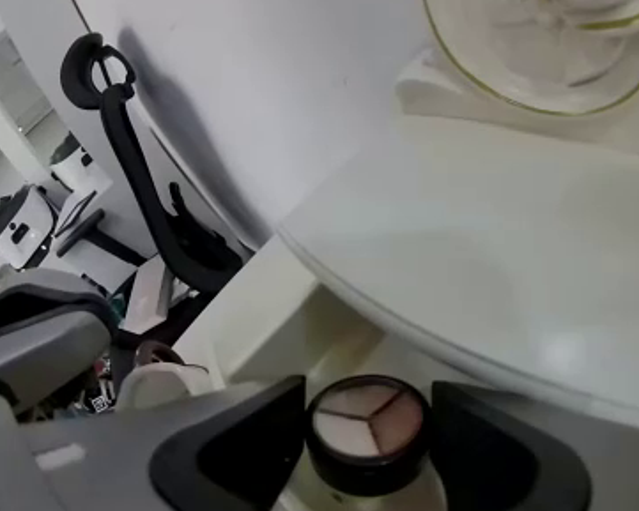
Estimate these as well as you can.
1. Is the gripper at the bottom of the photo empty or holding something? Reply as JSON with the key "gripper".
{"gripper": "holding something"}
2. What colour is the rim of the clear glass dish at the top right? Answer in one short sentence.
The rim of the dish is gold.
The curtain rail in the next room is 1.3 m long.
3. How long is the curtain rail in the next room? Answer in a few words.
1.3 m long
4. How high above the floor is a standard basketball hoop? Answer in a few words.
10 feet (about 3.05 m)
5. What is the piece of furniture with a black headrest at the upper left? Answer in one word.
Chair
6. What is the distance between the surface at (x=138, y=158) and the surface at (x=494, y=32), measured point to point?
25.3 inches
